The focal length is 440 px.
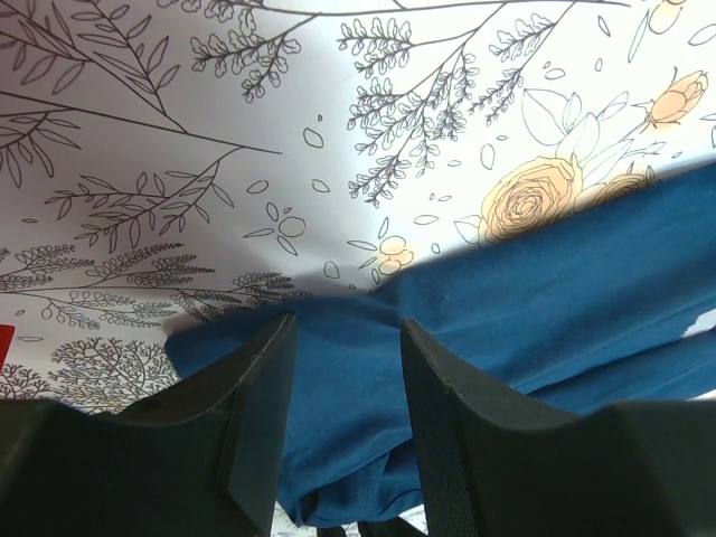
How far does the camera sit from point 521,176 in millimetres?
146

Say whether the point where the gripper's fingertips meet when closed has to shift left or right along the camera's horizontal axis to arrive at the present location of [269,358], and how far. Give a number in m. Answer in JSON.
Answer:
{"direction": "left", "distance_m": 0.017}

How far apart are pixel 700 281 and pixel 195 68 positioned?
0.216 m

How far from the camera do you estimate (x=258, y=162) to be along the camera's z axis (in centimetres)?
11.9

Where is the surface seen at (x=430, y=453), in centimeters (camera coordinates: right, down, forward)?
(1.7, 3.8, 9.2)

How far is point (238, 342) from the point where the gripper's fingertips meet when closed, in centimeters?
3.8

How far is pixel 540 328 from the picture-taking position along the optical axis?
189 millimetres

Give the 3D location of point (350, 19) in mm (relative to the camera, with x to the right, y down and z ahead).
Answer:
(0, -59, 101)

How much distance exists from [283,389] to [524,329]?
4.44 inches

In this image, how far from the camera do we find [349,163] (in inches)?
4.97

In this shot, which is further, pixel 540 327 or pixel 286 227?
pixel 540 327

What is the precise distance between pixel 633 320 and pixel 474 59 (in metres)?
0.145

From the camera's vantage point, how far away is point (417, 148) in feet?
0.422

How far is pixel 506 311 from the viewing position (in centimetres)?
17.1

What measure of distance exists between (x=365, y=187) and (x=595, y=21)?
76 mm

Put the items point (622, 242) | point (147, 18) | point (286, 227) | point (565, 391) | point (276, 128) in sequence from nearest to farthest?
point (147, 18) → point (276, 128) → point (286, 227) → point (622, 242) → point (565, 391)

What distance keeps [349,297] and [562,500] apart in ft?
0.406

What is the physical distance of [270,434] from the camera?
0.104 meters

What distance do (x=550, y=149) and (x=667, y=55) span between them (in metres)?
0.040

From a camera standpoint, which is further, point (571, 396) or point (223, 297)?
point (571, 396)

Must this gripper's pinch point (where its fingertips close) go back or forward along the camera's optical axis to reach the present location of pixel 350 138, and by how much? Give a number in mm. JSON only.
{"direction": "back", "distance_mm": 29}

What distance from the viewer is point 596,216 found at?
0.163 metres

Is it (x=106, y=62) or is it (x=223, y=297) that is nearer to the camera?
(x=106, y=62)

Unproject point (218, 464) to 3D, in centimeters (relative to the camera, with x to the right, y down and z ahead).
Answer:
(-2.0, 2.9, 6.5)

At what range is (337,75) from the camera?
0.108 metres

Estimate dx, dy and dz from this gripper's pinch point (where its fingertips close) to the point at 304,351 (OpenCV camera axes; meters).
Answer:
(-0.015, 0.011, 0.014)

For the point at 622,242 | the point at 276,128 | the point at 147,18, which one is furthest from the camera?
the point at 622,242
